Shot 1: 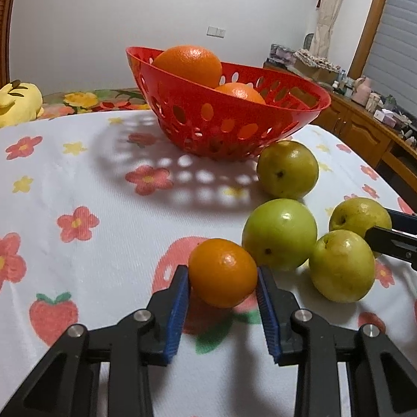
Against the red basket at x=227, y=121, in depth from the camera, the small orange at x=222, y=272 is closer.
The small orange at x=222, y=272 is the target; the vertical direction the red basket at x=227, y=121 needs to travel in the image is down.
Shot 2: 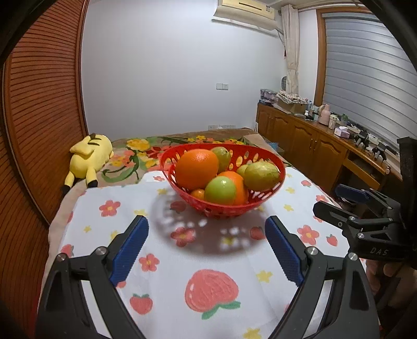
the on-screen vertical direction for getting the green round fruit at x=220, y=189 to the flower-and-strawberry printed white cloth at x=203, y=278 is down
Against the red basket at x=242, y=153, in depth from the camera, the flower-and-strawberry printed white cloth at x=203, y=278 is closer.
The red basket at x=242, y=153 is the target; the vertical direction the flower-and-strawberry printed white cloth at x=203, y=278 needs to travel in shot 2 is up.
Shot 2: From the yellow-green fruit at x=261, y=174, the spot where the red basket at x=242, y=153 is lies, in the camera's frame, 0.1 cm left, 5.2 cm up and 14.2 cm forward.
